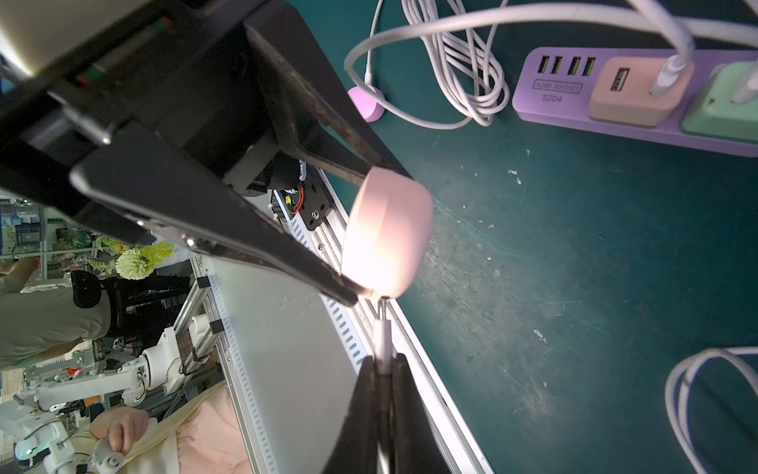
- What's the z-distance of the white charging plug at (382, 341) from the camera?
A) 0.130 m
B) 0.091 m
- B) 0.091 m
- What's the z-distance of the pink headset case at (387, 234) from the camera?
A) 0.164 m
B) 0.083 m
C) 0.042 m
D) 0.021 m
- B) 0.083 m
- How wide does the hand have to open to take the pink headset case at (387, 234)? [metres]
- 0.027 m
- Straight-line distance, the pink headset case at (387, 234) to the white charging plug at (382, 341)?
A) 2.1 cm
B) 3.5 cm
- B) 3.5 cm
